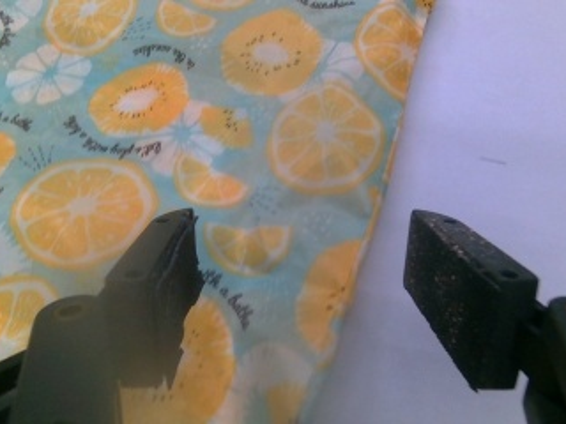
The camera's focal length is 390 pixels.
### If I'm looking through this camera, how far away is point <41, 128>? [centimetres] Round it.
16 cm

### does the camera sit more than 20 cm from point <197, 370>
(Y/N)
N

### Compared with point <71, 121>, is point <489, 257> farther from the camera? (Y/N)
N

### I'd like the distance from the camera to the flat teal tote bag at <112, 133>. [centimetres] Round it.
16 cm

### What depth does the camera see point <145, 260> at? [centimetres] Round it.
8 cm

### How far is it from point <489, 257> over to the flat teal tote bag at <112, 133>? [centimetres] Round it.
15 cm

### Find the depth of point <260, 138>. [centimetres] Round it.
16 cm

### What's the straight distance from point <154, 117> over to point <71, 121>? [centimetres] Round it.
4 cm

